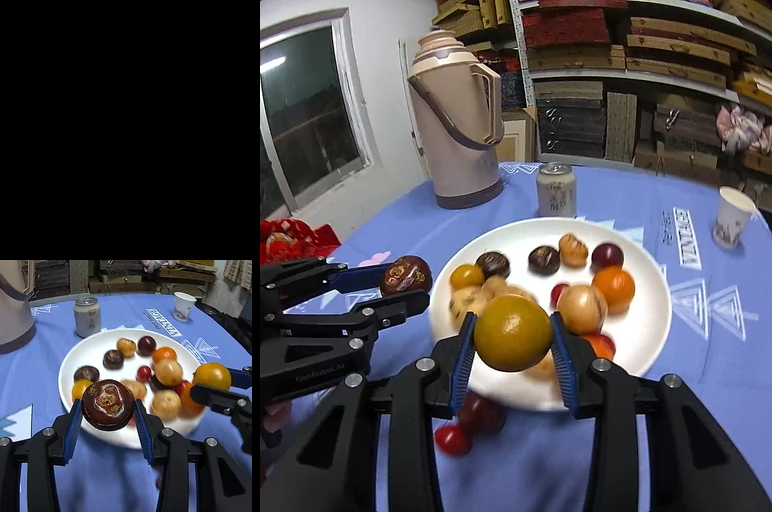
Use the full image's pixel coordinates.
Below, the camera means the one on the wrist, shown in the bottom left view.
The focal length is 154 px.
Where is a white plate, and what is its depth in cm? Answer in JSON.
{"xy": [83, 354], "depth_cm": 29.8}
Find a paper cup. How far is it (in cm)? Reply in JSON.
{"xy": [183, 306], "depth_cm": 41.9}
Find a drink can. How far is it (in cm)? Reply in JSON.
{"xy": [87, 317], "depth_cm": 33.8}
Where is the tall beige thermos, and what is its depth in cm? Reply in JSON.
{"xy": [0, 281], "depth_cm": 22.8}
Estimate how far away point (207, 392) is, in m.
0.105
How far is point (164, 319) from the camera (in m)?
0.459
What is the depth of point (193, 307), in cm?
54.3
